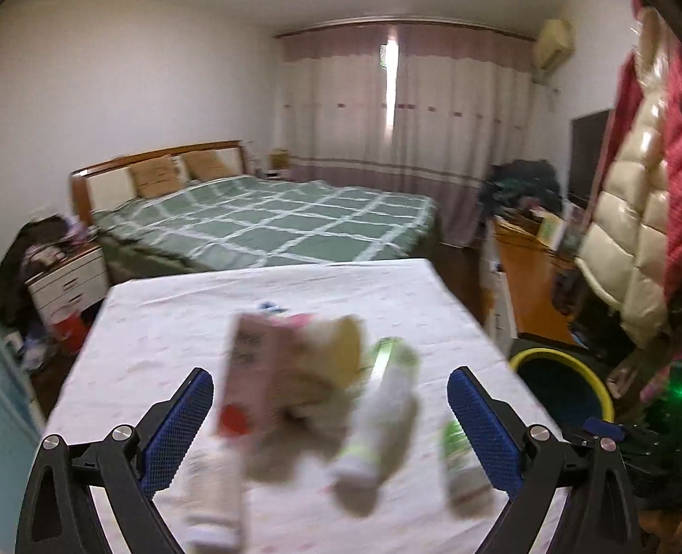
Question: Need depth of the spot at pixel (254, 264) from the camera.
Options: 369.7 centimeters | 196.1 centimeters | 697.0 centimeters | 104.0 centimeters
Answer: 104.0 centimeters

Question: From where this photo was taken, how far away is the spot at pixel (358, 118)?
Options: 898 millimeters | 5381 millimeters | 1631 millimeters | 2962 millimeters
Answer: 2962 millimeters

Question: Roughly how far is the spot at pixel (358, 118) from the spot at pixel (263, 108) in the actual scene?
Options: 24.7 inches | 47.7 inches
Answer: 47.7 inches

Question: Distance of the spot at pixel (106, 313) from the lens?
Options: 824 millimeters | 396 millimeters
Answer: 396 millimeters

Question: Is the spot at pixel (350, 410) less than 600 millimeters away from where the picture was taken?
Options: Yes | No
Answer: Yes

